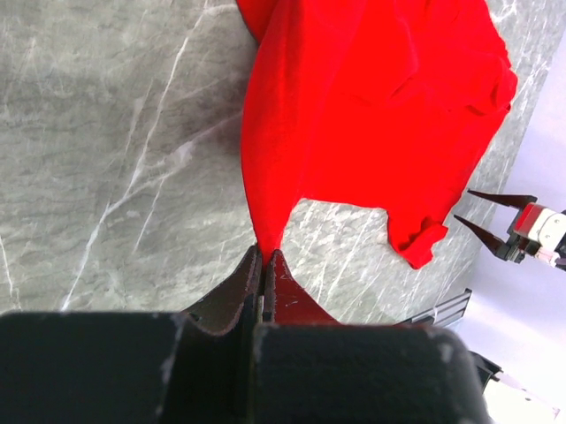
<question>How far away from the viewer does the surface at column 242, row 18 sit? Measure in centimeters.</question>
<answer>Close to 24.1 centimeters.</answer>
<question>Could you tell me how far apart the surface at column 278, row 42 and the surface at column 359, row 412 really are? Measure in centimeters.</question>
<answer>It comes to 20.2 centimeters.</answer>
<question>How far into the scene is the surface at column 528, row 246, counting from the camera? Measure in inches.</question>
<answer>Looks like 17.0 inches.</answer>
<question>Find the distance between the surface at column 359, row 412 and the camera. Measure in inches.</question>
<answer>1.1 inches.</answer>
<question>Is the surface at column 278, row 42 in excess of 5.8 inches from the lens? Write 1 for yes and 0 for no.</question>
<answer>1</answer>
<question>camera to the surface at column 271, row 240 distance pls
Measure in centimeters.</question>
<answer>14.5 centimeters.</answer>
